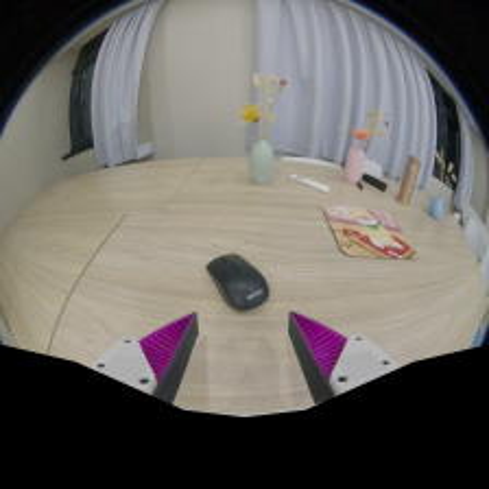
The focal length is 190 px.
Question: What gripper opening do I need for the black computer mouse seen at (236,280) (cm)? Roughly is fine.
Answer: 6

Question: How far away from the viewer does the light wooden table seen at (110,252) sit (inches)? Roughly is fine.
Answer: 12

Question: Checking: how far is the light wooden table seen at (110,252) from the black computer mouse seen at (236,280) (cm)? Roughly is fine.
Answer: 27

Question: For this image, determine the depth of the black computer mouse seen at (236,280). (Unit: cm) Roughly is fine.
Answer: 24

